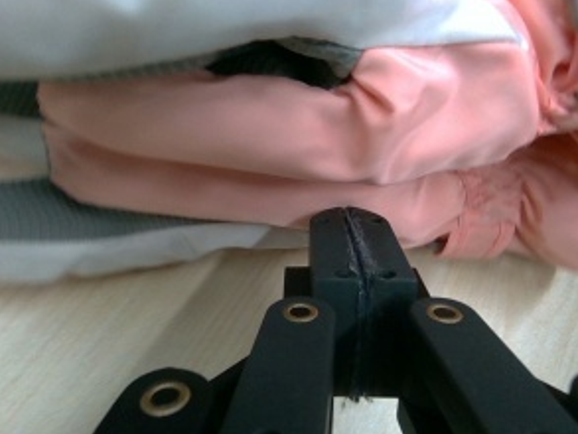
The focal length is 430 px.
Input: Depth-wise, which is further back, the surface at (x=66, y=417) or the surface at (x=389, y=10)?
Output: surface at (x=66, y=417)
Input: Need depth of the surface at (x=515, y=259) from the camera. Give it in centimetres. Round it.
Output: 15
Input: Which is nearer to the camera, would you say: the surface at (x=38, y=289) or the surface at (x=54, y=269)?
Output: surface at (x=54, y=269)
